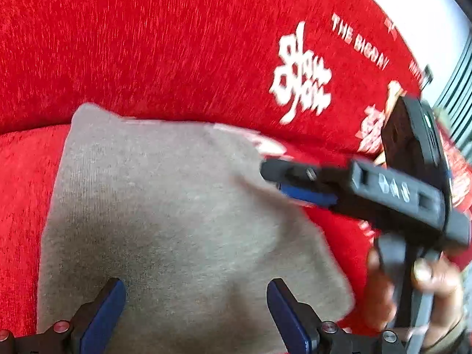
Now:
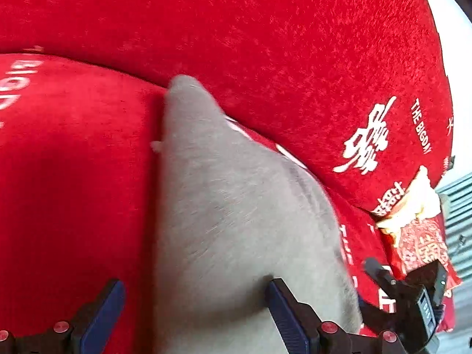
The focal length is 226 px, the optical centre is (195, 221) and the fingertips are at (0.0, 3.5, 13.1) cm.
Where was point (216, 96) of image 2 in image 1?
[125, 109]
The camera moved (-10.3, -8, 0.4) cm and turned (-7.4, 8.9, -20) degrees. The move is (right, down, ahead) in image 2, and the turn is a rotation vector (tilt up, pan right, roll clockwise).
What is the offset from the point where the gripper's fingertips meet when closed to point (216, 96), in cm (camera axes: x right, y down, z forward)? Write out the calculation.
Same point in image 1: (125, 109)
Lens distortion: too large to triangulate
Depth by eye ≈ 25.4 cm
Right of the camera ≈ 2.7 cm
Down from the camera ≈ -15.8 cm
From the fingertips = (right, down, depth) - fingertips = (2.7, -15.8, 25.4) - (0.0, 3.5, 13.1) = (2.7, -19.3, 12.3) cm
Between the fingers? no
